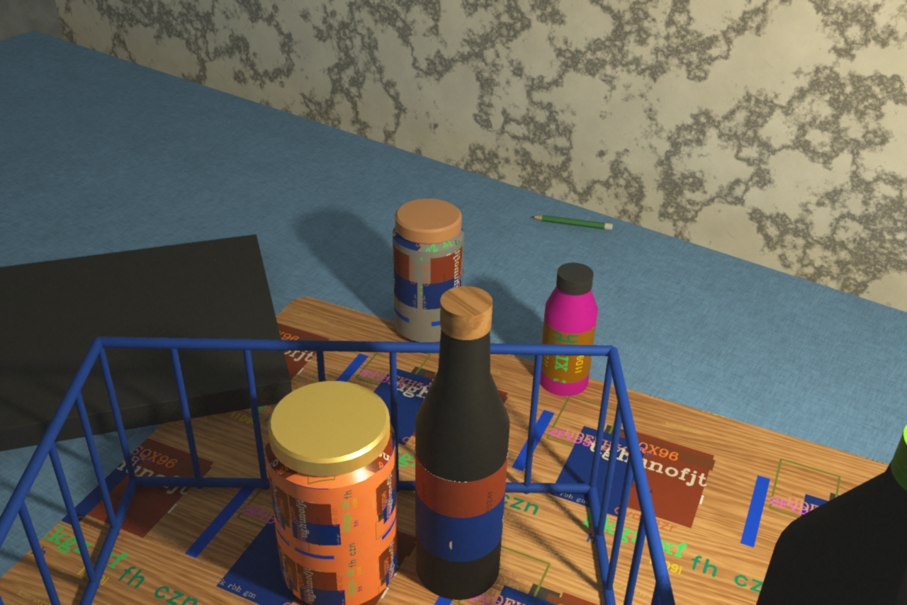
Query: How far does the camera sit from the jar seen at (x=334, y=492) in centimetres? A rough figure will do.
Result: That's 57 centimetres.
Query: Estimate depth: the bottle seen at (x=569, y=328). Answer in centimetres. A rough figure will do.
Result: Looks like 78 centimetres.
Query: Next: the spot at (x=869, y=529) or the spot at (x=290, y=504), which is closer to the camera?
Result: The spot at (x=869, y=529).
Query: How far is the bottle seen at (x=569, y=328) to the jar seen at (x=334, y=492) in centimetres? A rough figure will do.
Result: Around 29 centimetres.
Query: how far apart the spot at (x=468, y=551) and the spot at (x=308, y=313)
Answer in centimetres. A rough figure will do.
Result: Estimated: 37 centimetres.
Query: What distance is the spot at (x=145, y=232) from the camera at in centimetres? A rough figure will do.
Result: 104 centimetres from the camera.
